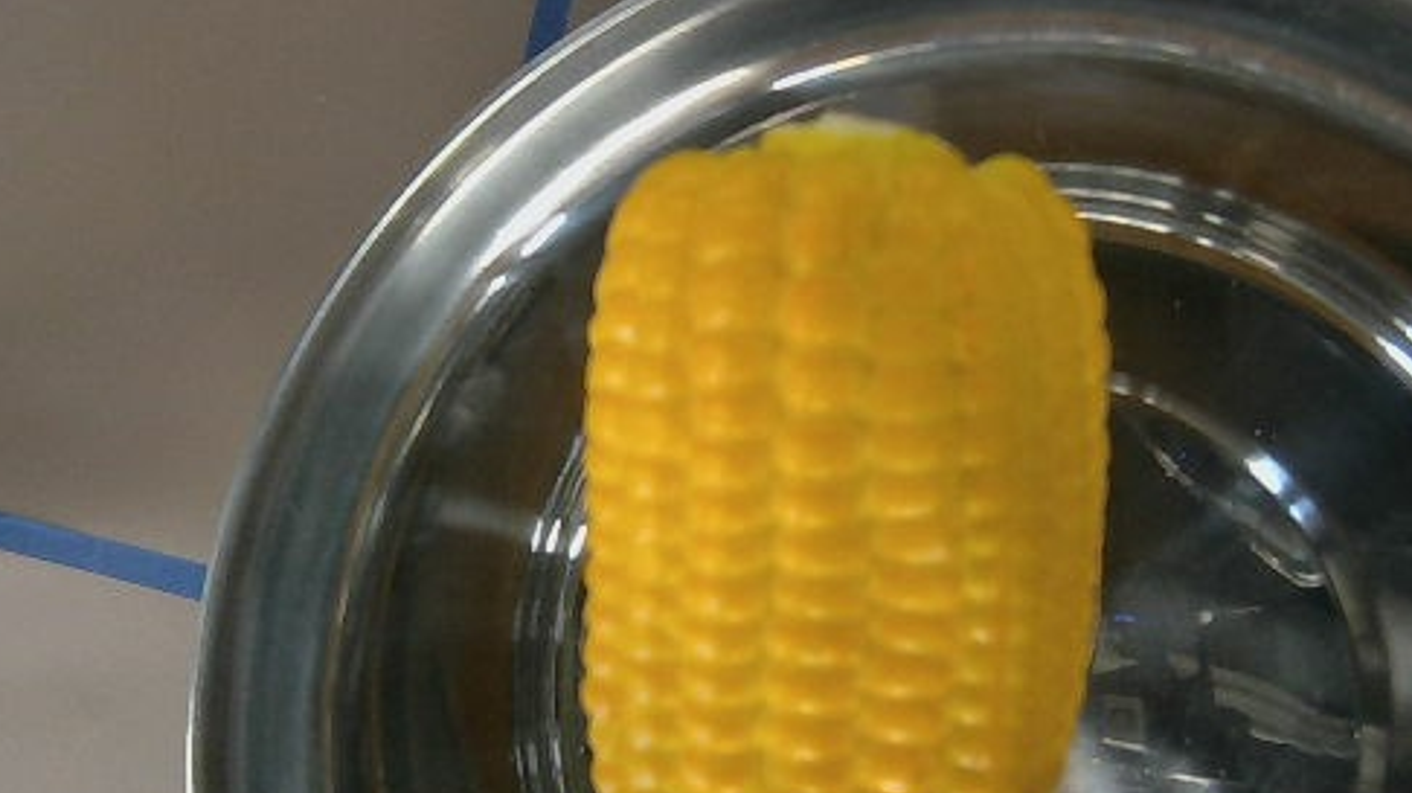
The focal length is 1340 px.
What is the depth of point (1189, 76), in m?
0.20
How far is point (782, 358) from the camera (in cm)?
11.7
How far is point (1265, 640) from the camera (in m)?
0.27
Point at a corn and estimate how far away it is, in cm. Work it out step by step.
Pixel: (849, 361)
Edges: (588, 615), (1094, 620)
Span in the image = sqrt((1094 - 588)^2 + (620 - 615)^2) = 506 px
Actual span ≈ 4.8 cm
Depth = focal length * actual span / span in the image = 1340 * 4.8 / 506 = 12.7 cm
